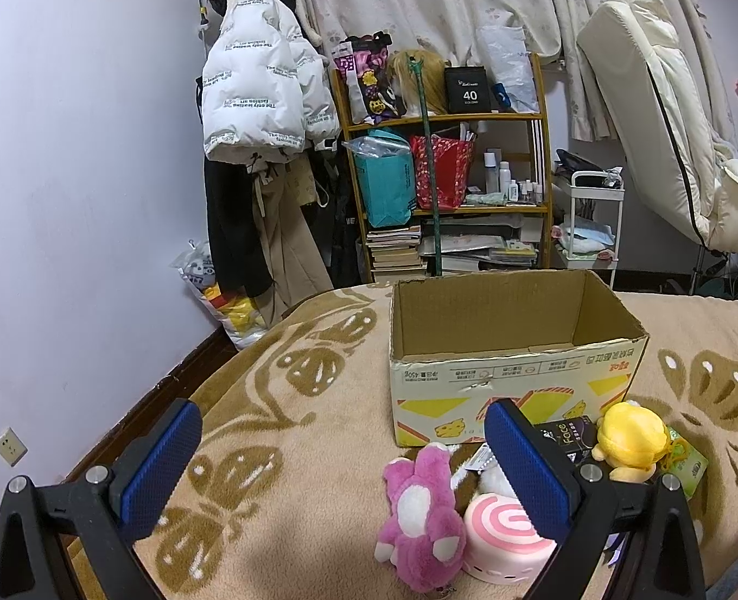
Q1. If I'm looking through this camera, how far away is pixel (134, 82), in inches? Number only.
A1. 30.1

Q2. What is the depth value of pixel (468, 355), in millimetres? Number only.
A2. 404

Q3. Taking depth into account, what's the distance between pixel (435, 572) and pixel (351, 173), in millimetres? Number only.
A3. 1125

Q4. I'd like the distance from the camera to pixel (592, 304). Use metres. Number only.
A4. 0.332

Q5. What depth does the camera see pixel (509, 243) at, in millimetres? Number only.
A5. 1148

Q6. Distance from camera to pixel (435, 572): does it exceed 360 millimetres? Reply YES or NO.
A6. NO.

